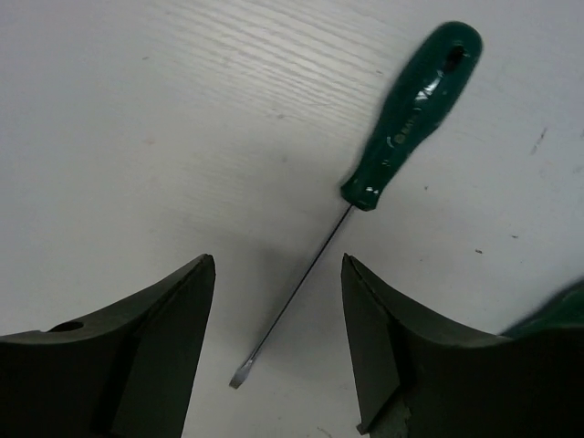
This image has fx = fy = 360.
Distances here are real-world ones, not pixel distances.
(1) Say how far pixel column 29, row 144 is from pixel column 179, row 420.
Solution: Around 18.8 cm.
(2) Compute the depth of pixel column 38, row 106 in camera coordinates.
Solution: Around 20.0 cm.
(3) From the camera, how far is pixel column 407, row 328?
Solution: Around 7.6 cm.
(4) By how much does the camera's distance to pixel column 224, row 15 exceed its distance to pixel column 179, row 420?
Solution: Around 8.0 cm.
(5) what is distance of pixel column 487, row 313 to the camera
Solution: Around 22.3 cm.
